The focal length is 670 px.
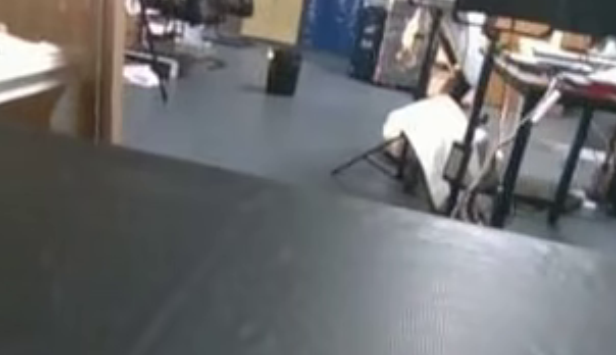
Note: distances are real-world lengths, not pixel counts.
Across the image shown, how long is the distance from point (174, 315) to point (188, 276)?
5.4cm

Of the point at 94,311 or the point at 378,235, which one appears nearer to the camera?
the point at 94,311

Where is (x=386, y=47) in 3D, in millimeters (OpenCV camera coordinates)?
(690, -1173, 6438)

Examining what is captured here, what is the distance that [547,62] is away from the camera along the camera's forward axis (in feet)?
9.04

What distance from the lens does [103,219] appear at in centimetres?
52.5

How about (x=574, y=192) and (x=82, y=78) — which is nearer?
(x=82, y=78)

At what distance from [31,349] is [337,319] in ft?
0.64

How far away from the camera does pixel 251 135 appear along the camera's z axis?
4.03m

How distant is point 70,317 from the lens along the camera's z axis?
0.38 m

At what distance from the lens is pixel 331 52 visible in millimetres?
7326

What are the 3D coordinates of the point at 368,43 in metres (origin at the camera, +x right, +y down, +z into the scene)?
(0.545, -1.262, 6.695)

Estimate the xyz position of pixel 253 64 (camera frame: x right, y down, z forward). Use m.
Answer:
(-0.530, -1.052, 6.420)

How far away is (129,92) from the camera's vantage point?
4.55 metres

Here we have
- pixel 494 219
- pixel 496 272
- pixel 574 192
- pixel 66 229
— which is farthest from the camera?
pixel 574 192

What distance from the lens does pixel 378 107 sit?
17.761ft

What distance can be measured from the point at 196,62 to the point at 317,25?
178.9 centimetres

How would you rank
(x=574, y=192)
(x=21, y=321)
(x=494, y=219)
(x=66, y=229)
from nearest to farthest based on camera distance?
(x=21, y=321) → (x=66, y=229) → (x=494, y=219) → (x=574, y=192)

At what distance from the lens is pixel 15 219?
1.626ft

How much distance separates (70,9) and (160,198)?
1.12 metres

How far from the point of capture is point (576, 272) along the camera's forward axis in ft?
1.95

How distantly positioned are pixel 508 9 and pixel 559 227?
1.45m

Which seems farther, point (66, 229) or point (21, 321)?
point (66, 229)

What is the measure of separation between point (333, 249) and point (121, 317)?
20.5 centimetres
